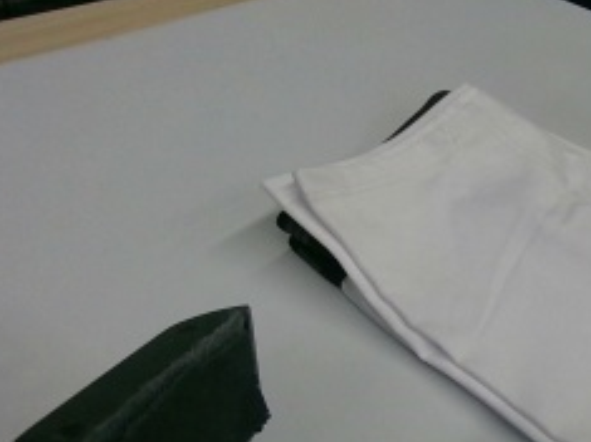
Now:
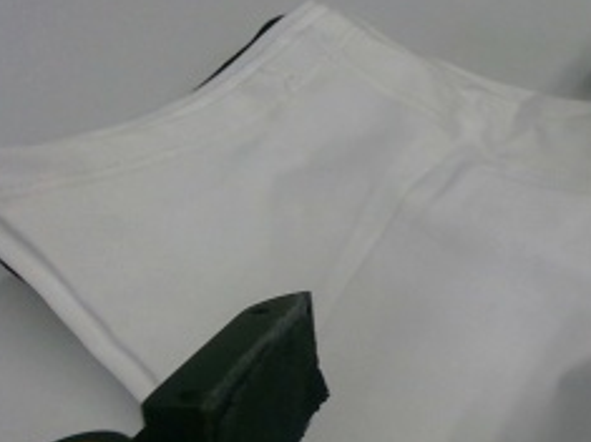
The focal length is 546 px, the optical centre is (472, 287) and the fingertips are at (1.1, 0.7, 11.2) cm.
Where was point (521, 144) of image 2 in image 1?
out of view
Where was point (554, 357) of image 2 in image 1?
out of view
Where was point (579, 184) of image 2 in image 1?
out of view
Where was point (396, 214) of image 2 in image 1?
[536, 233]
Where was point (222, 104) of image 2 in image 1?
[413, 150]
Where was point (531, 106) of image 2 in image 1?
out of view
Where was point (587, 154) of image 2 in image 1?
out of view
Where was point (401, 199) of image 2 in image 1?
[539, 224]
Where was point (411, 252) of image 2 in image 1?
[548, 259]
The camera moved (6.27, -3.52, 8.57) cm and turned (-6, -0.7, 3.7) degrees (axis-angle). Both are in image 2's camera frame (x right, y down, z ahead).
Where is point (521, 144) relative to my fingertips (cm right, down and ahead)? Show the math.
Match in image 1: out of view, so can't triangulate
Estimated depth ~ 23.3 cm
Right of the camera = (x - centre x) * depth / focal length = (521 - 472) * 23.3 / 546 = 2.1 cm
Down from the camera = (y - centre y) * depth / focal length = (144 - 287) * 23.3 / 546 = -6.1 cm
Offset = (right, down, depth) - fingertips = (2.1, -6.1, 23.3) - (1.1, 0.7, 11.2) = (1.0, -6.8, 12.1) cm
Is that point where the fingertips would close? no
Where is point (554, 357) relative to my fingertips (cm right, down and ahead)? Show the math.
Match in image 1: out of view, so can't triangulate
Estimated depth ~ 18.2 cm
Right of the camera = (x - centre x) * depth / focal length = (554 - 472) * 18.2 / 546 = 2.7 cm
Down from the camera = (y - centre y) * depth / focal length = (357 - 287) * 18.2 / 546 = 2.3 cm
Offset = (right, down, depth) - fingertips = (2.7, 2.3, 18.2) - (1.1, 0.7, 11.2) = (1.6, 1.6, 7.0) cm
Is that point where the fingertips would close? no
